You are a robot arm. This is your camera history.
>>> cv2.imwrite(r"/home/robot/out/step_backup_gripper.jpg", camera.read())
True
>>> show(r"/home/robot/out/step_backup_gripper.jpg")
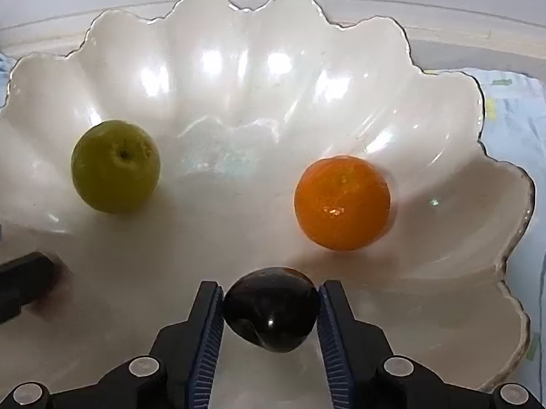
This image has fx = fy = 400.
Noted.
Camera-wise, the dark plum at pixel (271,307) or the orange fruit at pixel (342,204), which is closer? the dark plum
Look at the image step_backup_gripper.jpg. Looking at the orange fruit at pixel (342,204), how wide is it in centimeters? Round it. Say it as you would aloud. four centimetres
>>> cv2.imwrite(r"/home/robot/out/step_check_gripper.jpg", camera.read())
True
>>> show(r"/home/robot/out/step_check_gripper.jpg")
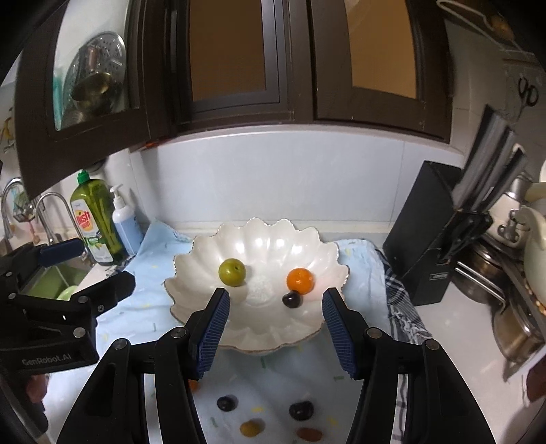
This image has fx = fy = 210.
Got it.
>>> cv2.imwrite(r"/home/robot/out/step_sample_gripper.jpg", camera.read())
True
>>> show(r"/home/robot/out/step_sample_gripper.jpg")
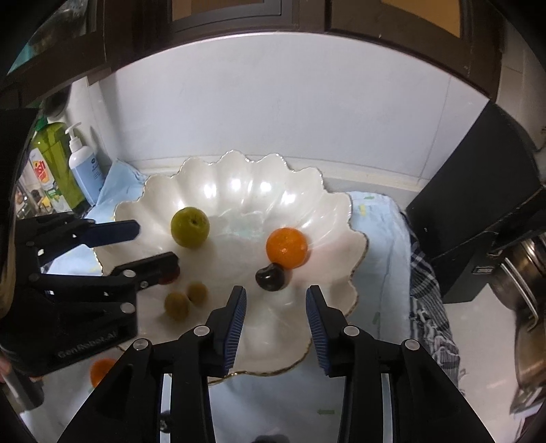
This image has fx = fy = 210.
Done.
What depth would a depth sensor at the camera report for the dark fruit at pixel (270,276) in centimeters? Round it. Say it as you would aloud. twenty centimetres
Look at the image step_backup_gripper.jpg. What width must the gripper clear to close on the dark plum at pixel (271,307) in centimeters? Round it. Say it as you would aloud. three centimetres
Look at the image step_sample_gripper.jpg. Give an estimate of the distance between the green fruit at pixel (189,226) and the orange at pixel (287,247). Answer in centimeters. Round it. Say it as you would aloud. eleven centimetres
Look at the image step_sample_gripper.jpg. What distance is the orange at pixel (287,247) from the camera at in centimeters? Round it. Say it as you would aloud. twenty-one centimetres
